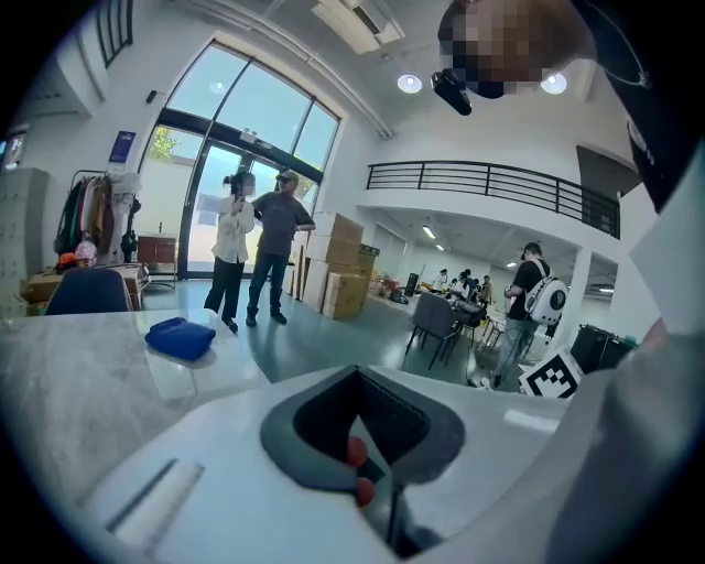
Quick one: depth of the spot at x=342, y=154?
325.9cm

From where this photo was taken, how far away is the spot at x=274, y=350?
132.4cm

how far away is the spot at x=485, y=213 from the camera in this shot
241.5cm

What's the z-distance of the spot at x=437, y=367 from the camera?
164.0cm

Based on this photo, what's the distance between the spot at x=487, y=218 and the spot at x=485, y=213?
11.1cm

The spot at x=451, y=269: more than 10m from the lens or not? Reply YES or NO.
NO

